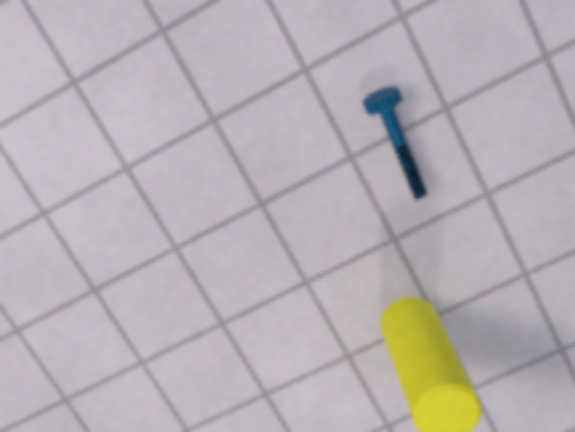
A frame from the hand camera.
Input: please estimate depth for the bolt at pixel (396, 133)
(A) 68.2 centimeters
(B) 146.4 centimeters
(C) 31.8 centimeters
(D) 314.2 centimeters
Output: (C)
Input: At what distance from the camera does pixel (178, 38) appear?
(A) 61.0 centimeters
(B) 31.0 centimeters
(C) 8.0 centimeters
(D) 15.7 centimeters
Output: (B)
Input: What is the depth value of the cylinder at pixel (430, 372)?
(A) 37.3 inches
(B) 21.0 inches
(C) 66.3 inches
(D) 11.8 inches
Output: (D)
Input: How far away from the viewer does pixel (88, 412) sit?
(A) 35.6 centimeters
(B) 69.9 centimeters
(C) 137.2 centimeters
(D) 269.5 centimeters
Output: (A)
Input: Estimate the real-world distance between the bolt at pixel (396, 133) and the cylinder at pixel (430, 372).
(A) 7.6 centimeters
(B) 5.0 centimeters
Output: (A)
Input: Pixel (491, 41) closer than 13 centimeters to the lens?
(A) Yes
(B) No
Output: (B)
